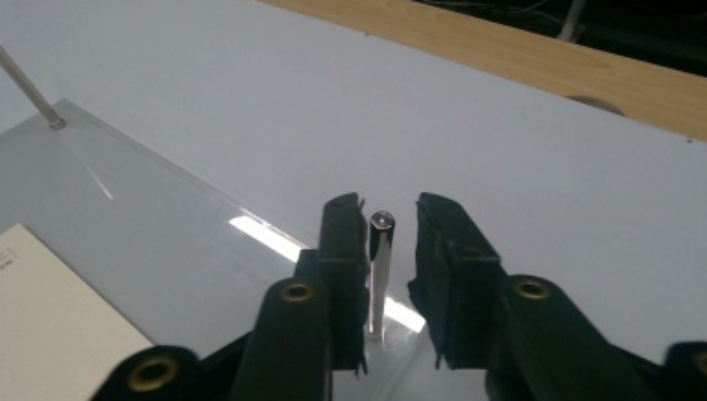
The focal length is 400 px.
> Checking: how far is the spot at pixel (x=143, y=41) from my camera right now?
A. 290mm
B. 198mm
A.
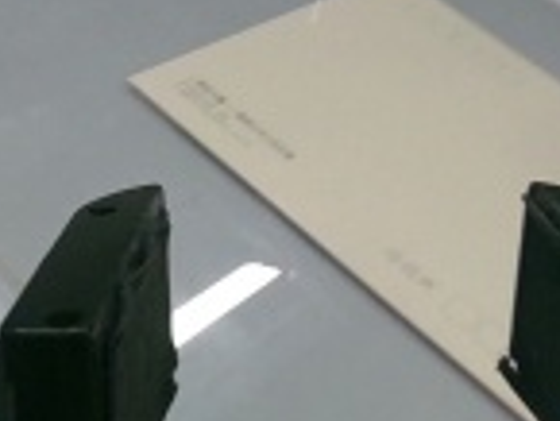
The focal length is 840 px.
> Checking: how far is the spot at pixel (x=465, y=249) from my camera right now?
A. 234mm
B. 1241mm
C. 712mm
D. 408mm
A.
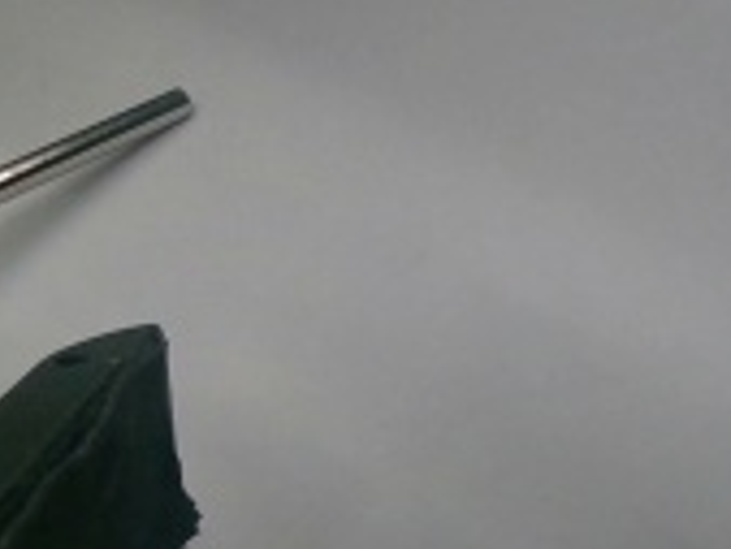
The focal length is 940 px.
> Checking: how far is the spot at pixel (x=75, y=15) from my camera right now?
A. 394mm
B. 225mm
C. 688mm
D. 1201mm
B.
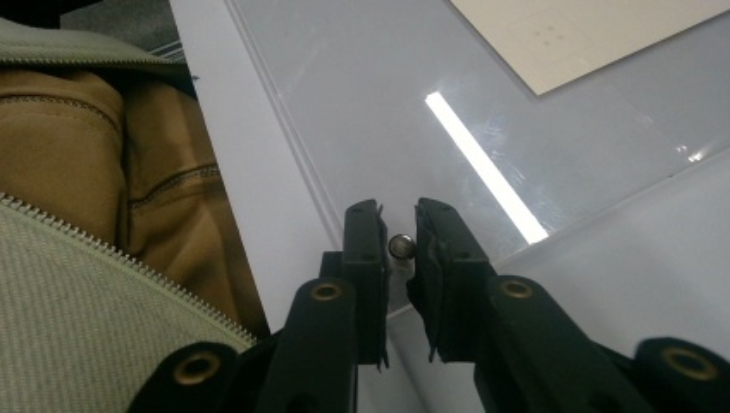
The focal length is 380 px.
> Checking: how far is the spot at pixel (x=126, y=231) from my camera right now?
A. 158mm
B. 88mm
A.
